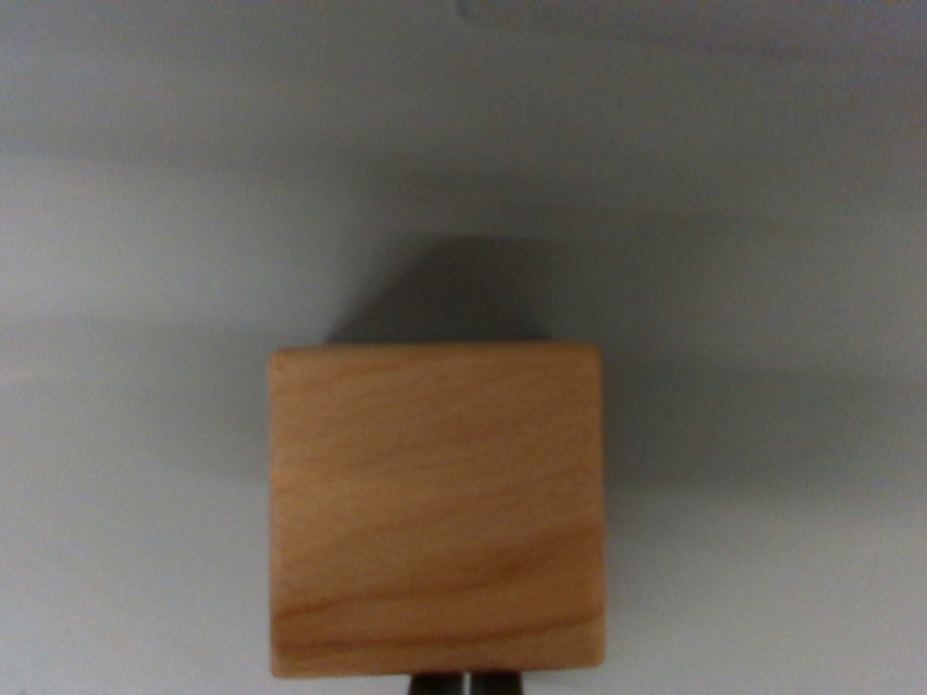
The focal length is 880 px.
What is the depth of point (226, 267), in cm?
15.3
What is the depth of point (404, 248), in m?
0.153
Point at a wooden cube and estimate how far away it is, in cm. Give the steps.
Position in the image: (439, 524)
Endpoints: (271, 512), (603, 505)
Apparent span = √((603 - 271)² + (512 - 505)²) = 332 px
Actual span ≈ 4.3 cm
Distance from the camera = focal length × actual span / apparent span = 880 × 4.3 / 332 = 11.4 cm
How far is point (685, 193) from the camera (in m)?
0.153
